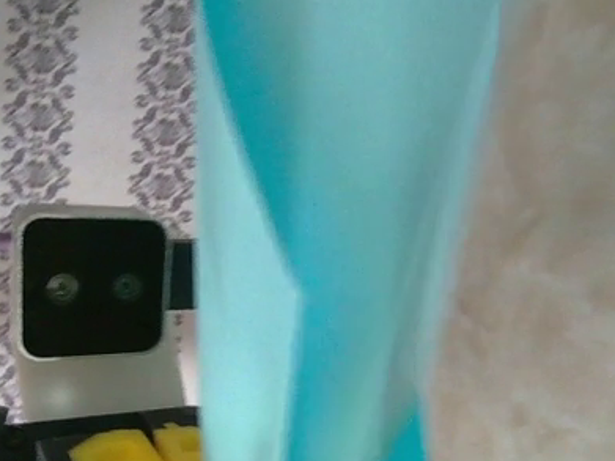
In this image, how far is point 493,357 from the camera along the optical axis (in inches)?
13.91

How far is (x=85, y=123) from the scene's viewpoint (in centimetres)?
67.4

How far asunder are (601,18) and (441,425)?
0.26 m

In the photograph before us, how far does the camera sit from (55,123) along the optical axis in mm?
667

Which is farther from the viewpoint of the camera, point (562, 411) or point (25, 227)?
point (562, 411)

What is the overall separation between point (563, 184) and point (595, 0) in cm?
8.5

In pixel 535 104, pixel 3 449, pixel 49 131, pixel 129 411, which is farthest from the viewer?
pixel 49 131

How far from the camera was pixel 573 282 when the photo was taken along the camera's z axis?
11.49 inches

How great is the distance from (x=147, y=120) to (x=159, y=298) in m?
0.53

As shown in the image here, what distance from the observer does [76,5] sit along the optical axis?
0.67 metres

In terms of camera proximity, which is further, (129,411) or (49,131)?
(49,131)

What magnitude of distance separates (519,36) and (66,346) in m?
0.31

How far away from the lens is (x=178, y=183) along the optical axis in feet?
2.28

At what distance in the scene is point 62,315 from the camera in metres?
0.17

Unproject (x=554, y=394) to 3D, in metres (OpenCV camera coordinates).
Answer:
(0.119, 0.079, 0.293)

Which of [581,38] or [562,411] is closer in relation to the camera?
[562,411]

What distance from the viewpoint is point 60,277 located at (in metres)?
0.17

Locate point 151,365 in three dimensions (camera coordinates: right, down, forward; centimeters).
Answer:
(-4.9, 4.3, 19.0)

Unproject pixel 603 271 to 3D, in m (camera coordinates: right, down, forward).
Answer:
(0.129, 0.018, 0.272)

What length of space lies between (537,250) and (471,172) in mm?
98

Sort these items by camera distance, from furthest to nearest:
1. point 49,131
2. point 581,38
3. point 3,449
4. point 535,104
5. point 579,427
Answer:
point 49,131, point 535,104, point 581,38, point 579,427, point 3,449

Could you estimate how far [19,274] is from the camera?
0.17 m

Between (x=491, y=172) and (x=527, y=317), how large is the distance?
0.10m
